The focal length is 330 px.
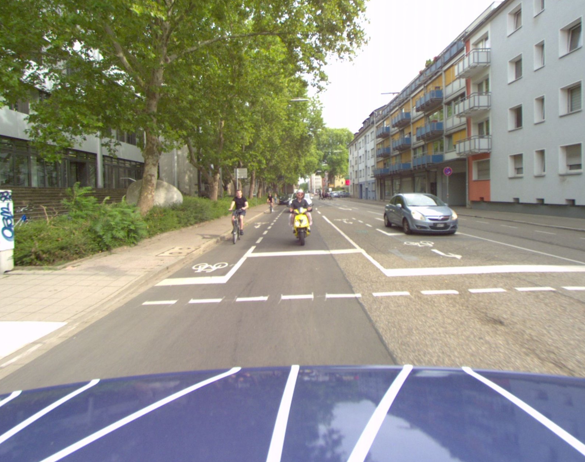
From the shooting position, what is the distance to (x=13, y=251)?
23.2 feet

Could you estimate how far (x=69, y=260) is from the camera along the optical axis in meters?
7.46

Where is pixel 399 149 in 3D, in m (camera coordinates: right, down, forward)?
(12.85, -9.69, 38.74)

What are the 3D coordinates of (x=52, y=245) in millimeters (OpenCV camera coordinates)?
(-5365, 295, 7598)

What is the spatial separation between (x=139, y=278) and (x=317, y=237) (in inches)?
277

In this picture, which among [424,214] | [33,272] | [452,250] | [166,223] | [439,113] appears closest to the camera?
[33,272]

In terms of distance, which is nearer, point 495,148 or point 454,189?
point 495,148

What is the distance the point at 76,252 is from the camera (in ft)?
25.3

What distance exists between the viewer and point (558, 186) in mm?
15663

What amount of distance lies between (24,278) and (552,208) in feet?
67.8

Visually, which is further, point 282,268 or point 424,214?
point 424,214

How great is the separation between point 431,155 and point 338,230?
698 inches

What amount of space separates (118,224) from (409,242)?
8518mm

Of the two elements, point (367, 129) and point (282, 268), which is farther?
point (367, 129)

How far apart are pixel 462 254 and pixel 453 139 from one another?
21.4 metres

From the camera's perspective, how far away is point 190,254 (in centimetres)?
945

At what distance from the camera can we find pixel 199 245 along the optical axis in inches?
439

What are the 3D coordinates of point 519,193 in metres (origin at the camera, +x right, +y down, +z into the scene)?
(12.78, -2.15, 18.39)

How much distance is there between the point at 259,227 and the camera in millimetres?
16925

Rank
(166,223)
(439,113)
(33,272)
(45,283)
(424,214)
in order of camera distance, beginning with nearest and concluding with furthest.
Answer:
(45,283)
(33,272)
(424,214)
(166,223)
(439,113)

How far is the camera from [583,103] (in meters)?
13.8

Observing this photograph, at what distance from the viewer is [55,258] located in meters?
7.17

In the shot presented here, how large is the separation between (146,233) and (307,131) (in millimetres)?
33296
